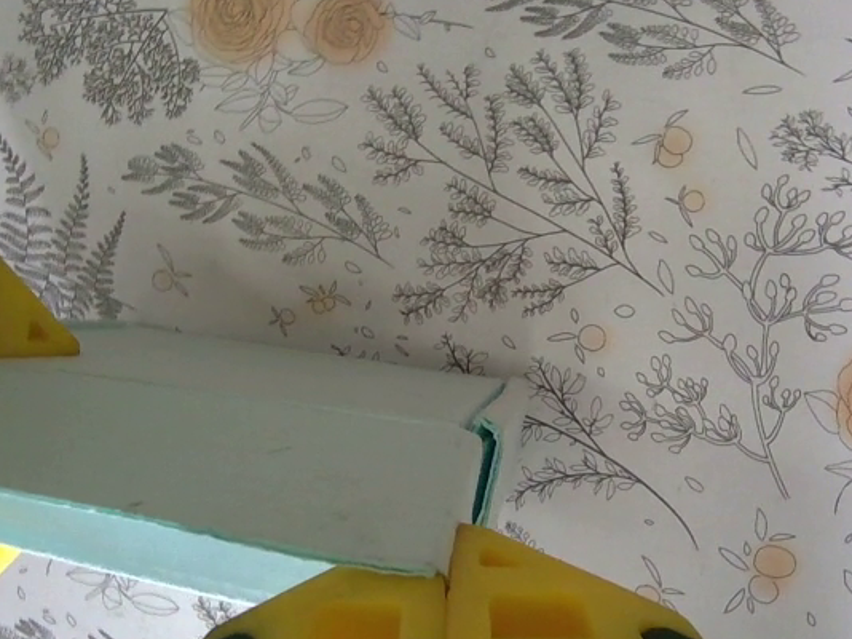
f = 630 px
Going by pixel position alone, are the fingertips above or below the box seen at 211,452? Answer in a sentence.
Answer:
The fingertips appear below the box seen at 211,452 in the camera image.
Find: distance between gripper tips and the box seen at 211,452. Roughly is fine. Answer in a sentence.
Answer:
The straight-line distance between the gripper tips and the box seen at 211,452 is 4 cm.
